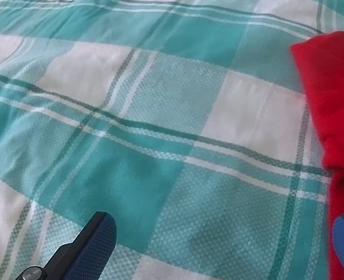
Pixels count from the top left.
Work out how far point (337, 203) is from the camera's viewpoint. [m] I'd estimate 0.159 metres.
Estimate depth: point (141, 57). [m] It's 0.260 metres away.
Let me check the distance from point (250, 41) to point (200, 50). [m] Estimated: 0.051 metres.
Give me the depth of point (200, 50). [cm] It's 25.7 centimetres away.
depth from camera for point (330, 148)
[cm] Close to 17.4 centimetres.
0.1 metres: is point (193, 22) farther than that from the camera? yes
